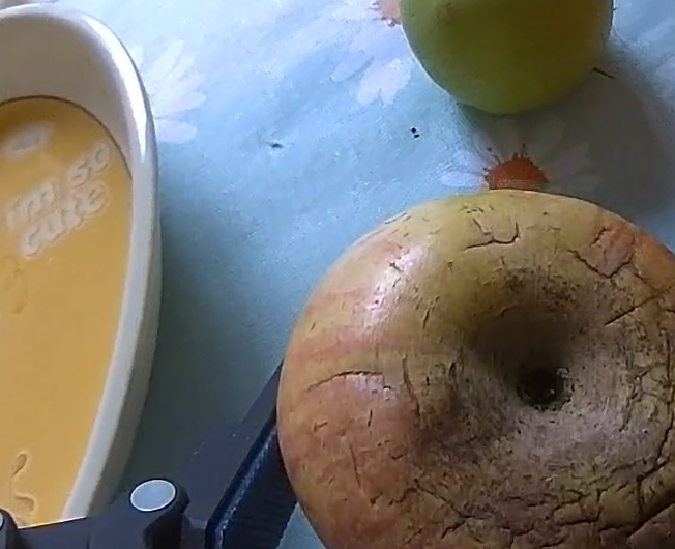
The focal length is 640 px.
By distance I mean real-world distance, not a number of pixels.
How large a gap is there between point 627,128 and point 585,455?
103 mm

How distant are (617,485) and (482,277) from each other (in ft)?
0.10

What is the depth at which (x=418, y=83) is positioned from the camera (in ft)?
0.55

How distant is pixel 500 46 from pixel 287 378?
3.35 inches

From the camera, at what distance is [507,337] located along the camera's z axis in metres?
0.08

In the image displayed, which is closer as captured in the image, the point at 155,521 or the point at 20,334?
the point at 155,521

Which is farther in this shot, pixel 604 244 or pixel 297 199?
pixel 297 199

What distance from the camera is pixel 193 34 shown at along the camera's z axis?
0.20 meters

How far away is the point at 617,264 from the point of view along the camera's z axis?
0.262 ft

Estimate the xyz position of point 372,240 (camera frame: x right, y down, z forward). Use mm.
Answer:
(5, -5, 90)

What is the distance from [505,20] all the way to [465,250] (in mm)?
68

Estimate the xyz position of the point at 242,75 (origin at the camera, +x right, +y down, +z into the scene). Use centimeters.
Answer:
(-3.1, -5.9, 18.8)

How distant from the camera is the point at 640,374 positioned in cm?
7.3

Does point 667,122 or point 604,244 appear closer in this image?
point 604,244

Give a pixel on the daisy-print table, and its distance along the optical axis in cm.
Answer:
(331,129), 16.9 cm

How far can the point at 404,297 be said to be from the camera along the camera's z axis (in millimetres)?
80

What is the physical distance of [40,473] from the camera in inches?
6.01

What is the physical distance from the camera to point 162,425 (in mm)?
154
